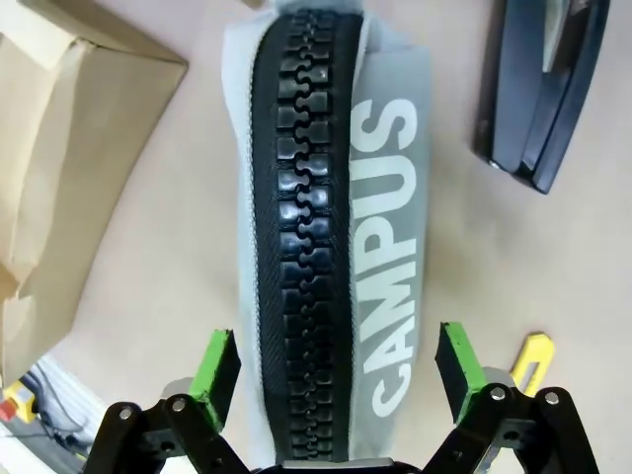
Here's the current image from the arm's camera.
What's the distance from my viewpoint to the point at (56,145)? 4.4 inches
What's the distance from my viewpoint to the stapler near (543,89)? 4.7 inches
What's the distance from my viewpoint to the grey case near (395,197)? 5.7 inches
What's the distance from my viewpoint to the point at (403,193)? 5.7 inches
What's the distance from my viewpoint to the point at (263,186)? 3.7 inches
